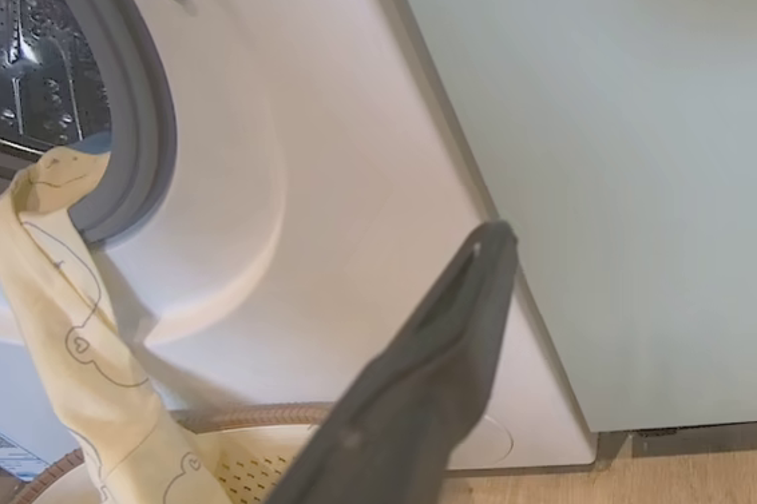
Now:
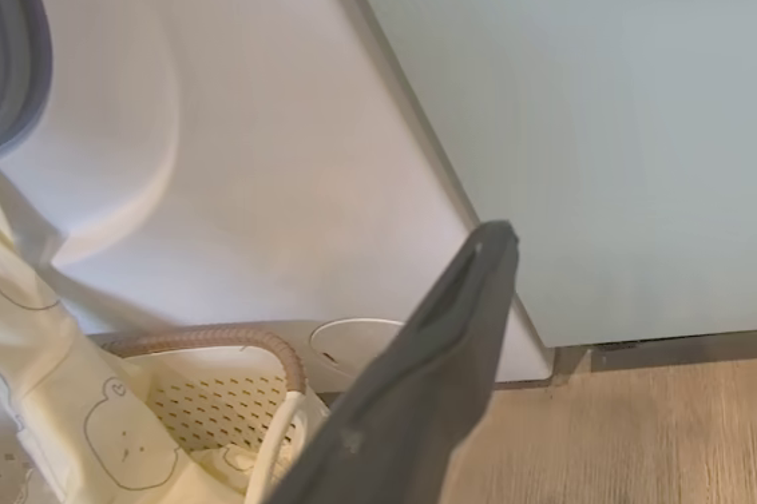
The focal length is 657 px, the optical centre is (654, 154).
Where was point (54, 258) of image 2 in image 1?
[146, 339]
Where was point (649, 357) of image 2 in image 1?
[689, 444]
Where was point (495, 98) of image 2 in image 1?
[560, 202]
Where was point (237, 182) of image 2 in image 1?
[325, 273]
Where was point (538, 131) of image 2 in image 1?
[596, 231]
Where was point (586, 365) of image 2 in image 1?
[627, 451]
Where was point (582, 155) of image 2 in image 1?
[634, 252]
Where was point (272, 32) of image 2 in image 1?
[373, 146]
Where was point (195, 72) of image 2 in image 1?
[303, 179]
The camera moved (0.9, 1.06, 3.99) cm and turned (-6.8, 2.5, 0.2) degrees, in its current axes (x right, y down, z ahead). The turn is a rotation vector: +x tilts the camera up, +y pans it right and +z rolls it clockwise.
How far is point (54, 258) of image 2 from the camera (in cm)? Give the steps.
Same point in image 1: (146, 339)
Lens distortion: too large to triangulate
Depth by eye: about 40.4 cm
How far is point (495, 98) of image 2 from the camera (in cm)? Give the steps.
Same point in image 1: (560, 202)
Lens distortion: small
With the camera's turn undone = (560, 202) rotated by (6.8, -2.5, -0.2) degrees = (531, 124)
Disparity in x = 531 - 495 = 36 px
Pixels from centre = 531 - 654 = -123 px
Depth = (focal length * move right - pixels from centre * move ahead) / disparity = (657 * 0.9 - (-123) * 3.99) / 36 = (591.3 - (-490.77)) / 36 = 1082.07 / 36 = 30.1 cm
